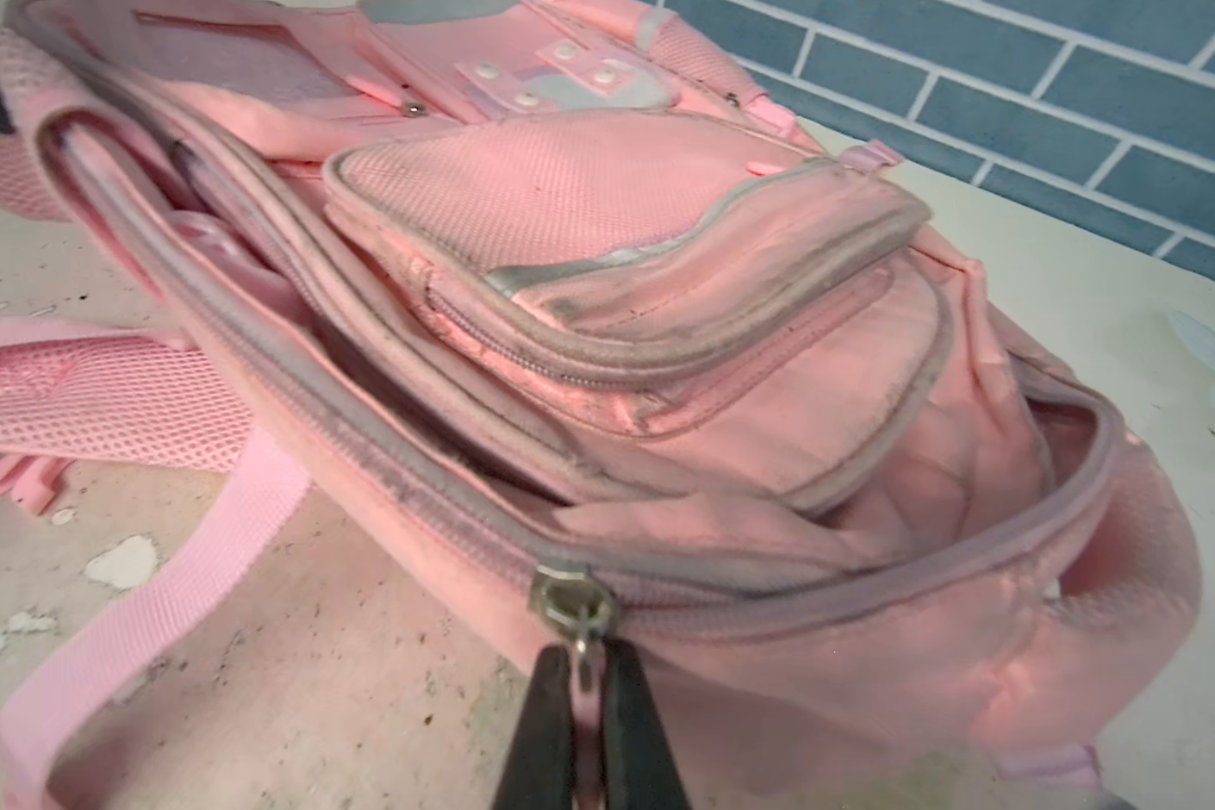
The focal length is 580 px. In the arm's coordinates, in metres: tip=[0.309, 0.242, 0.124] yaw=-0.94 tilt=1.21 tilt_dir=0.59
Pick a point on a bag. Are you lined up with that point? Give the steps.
Bag: at (627, 355)
Where the gripper would land if lowered vertically: (544, 786)
Offset right in the picture ≈ 0.013 m
Offset up in the picture ≈ 0.066 m
Picture right, in the arm's axes = (cos(yaw), sin(yaw)) = (cos(-0.94), sin(-0.94)) = (0.590, -0.808)
Picture up, in the arm's axes = (-sin(yaw), cos(yaw)) = (0.808, 0.590)
Move = offset right × picture right + offset up × picture up = 0.013 × (0.590, -0.808) + 0.066 × (0.808, 0.590) = (0.061, 0.028) m
Goal = tip + move = (0.309, 0.242) + (0.061, 0.028) = (0.370, 0.270) m
Distance to move = √(0.061² + 0.028²) = 0.067 m
Lined up (within 0.02 m)? 0.067 ≥ 0.02, so no
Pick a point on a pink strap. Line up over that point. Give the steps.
Pink strap: at (150, 617)
Where the gripper would land if lowered vertically: (544, 786)
Offset right in the picture ≈ -0.129 m
Offset up in the picture ≈ 0.039 m
Picture right, in the arm's axes = (cos(yaw), sin(yaw)) = (cos(-0.94), sin(-0.94)) = (0.590, -0.808)
Picture up, in the arm's axes = (-sin(yaw), cos(yaw)) = (0.808, 0.590)
Move = offset right × picture right + offset up × picture up = -0.129 × (0.590, -0.808) + 0.039 × (0.808, 0.590) = (-0.045, 0.127) m
Goal = tip + move = (0.309, 0.242) + (-0.045, 0.127) = (0.264, 0.369) m
Distance to move = √((-0.045)² + 0.127²) = 0.135 m
Lined up before moving (within 0.02 m)? 0.135 ≥ 0.02, so no
